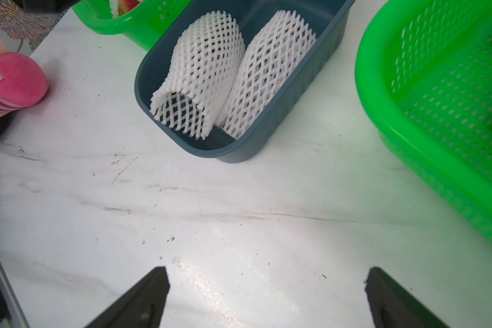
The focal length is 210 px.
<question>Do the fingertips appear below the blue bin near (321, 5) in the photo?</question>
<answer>yes</answer>
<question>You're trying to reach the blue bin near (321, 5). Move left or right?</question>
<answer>right</answer>
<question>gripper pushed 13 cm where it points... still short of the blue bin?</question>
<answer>yes</answer>
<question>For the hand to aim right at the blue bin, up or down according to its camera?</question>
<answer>up</answer>
